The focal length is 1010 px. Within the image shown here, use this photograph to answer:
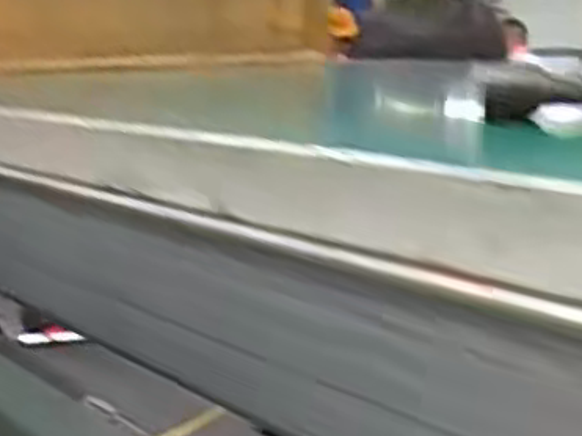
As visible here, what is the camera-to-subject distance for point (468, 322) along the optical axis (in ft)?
0.510

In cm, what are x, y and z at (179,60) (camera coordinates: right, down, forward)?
(-7.3, -10.3, 65.7)

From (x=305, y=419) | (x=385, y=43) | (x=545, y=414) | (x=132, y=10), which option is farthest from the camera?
(x=385, y=43)

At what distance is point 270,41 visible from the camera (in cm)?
66.5

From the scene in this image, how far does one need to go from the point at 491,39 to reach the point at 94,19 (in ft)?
2.311

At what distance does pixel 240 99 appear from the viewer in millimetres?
694

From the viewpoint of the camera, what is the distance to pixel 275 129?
71.1 centimetres

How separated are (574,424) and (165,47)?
0.555 m

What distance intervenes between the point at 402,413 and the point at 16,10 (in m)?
0.500

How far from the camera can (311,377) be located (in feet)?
0.617

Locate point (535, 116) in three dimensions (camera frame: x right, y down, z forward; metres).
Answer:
(0.055, -0.023, 0.230)

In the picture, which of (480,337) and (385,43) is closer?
(480,337)

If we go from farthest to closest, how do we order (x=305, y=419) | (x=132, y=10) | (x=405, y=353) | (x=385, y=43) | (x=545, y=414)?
(x=385, y=43), (x=132, y=10), (x=305, y=419), (x=405, y=353), (x=545, y=414)

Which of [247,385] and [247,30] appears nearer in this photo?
[247,385]

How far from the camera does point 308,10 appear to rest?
2.201 feet

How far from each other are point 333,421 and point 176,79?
499mm

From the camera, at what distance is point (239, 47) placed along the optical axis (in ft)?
2.210

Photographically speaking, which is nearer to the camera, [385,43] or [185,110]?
[185,110]

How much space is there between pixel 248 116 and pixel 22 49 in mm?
162

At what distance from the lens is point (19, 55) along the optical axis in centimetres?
61.9

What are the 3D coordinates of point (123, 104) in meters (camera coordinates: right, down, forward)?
(-0.107, -0.072, 0.640)

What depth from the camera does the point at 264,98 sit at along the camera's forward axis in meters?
0.701

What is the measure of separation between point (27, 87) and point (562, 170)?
471 mm
